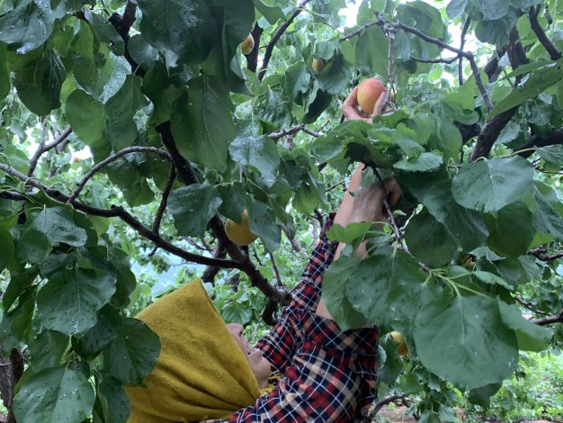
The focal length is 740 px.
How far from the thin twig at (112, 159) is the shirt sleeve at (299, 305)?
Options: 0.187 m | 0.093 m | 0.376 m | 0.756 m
0.376 m
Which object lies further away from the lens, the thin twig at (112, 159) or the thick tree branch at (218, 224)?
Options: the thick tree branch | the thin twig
the thick tree branch
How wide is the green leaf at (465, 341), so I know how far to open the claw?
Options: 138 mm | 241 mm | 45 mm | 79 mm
79 mm
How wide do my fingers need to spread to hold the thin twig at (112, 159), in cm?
0.8 cm
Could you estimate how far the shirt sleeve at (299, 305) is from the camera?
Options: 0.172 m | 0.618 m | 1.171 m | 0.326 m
1.171 m
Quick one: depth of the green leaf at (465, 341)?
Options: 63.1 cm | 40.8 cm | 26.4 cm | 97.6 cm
63.1 cm
